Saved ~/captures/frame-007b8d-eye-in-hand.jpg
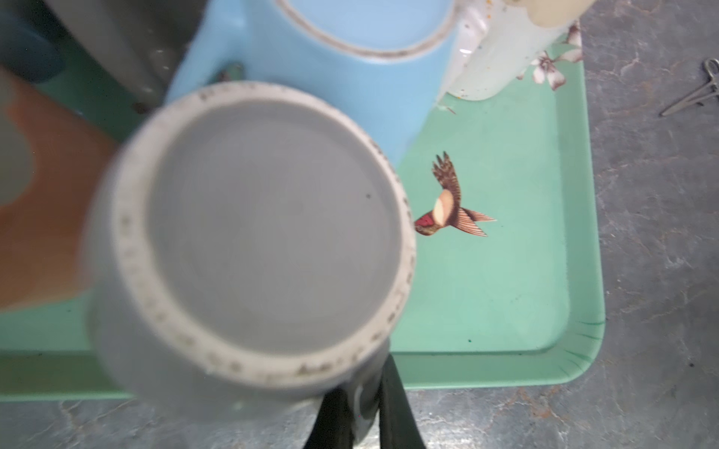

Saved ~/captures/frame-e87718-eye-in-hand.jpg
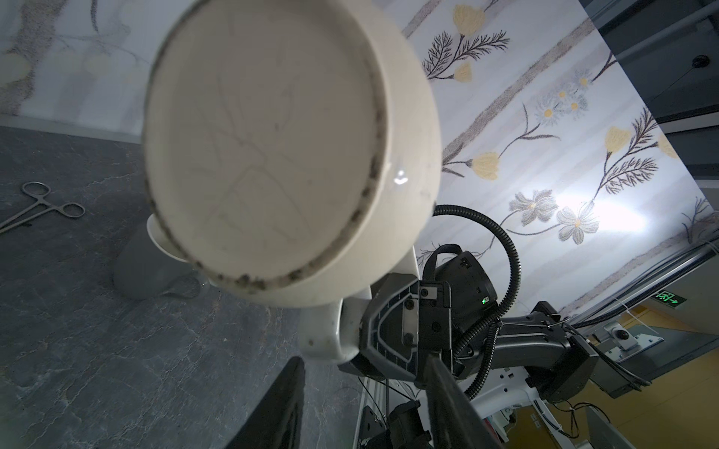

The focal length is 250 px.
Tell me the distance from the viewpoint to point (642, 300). 64.0 centimeters.
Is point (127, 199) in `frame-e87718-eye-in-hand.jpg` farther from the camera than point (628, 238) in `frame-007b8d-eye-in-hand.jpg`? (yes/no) Yes.
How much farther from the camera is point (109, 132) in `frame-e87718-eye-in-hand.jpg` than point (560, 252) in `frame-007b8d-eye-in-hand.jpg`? 29.2 centimeters.
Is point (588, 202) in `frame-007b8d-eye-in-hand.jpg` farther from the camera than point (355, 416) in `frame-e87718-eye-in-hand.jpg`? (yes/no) No.
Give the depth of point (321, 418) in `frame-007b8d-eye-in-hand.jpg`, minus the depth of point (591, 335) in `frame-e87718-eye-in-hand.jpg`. -62.7 centimeters.
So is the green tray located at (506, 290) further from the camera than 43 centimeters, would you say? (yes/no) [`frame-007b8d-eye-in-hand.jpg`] No.
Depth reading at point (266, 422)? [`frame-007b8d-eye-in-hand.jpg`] 13.7 centimeters.
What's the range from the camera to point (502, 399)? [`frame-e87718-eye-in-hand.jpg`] 39.8 centimeters.
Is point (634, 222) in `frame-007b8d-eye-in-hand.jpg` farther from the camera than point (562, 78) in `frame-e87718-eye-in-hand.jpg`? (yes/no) No.
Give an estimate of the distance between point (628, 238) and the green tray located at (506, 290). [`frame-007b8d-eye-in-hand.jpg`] 13.6 centimeters.
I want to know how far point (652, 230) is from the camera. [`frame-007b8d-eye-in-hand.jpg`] 22.4 centimeters.
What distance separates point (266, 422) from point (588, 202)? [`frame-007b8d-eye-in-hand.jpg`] 25.5 centimeters.
